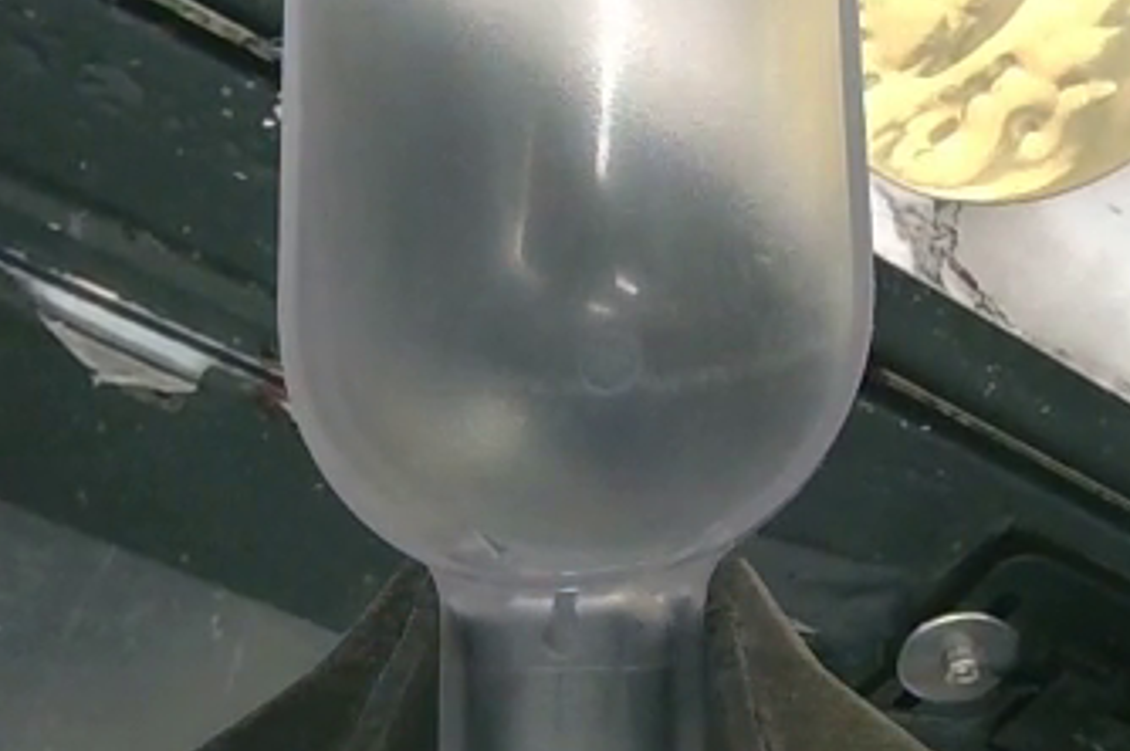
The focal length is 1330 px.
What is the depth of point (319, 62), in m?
0.13
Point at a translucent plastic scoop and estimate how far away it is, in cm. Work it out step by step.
Pixel: (580, 208)
Endpoints: (296, 402), (847, 402)
Apparent size = 847 - 296 = 551 px
Actual size ~ 5.3 cm
Depth = focal length * actual size / apparent size = 1330 * 5.3 / 551 = 12.8 cm
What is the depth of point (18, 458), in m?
0.29
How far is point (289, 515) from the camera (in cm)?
30.5
